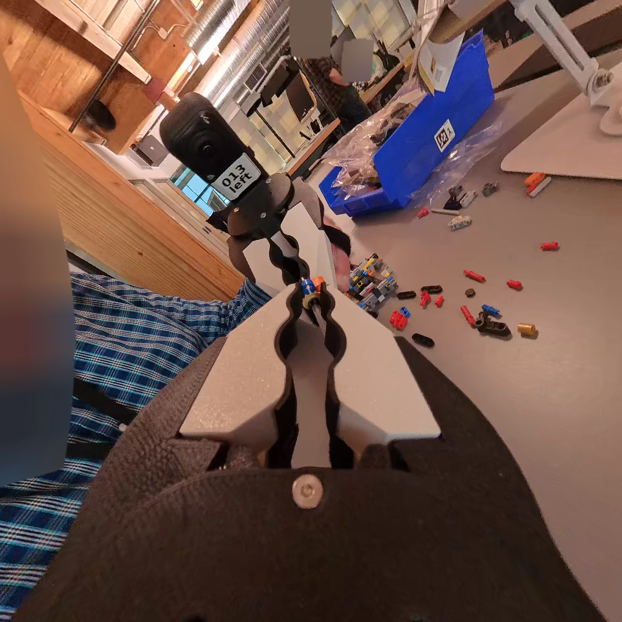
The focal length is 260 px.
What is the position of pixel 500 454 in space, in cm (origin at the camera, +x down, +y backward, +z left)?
(3.3, -6.0, -4.3)

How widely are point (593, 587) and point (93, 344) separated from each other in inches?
16.49

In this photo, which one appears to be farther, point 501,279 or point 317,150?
point 317,150

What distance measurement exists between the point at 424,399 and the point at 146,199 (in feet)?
3.021

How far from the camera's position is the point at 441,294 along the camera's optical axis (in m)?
0.269

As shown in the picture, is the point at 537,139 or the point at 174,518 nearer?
the point at 174,518

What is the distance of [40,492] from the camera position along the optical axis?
0.204 metres

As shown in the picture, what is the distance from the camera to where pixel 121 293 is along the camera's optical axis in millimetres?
387

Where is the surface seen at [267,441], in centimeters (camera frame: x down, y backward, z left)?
(3.6, -7.1, 1.2)

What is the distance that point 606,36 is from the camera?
34.8 centimetres

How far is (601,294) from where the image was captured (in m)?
0.171

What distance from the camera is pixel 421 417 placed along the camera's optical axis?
0.221 feet

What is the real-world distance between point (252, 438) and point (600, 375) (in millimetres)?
196

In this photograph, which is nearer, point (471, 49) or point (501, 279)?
point (501, 279)

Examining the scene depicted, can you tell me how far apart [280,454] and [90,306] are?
0.992 ft

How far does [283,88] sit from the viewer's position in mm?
1786

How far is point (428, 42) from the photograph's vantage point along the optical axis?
1.081 ft
